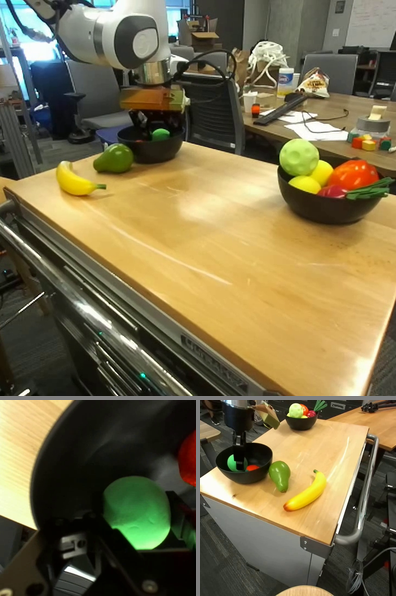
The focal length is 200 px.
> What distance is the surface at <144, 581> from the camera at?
70 mm
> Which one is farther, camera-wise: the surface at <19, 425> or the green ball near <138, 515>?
the surface at <19, 425>
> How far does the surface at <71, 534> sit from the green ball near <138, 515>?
48 mm
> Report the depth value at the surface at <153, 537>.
134 mm
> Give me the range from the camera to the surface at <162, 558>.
89 mm
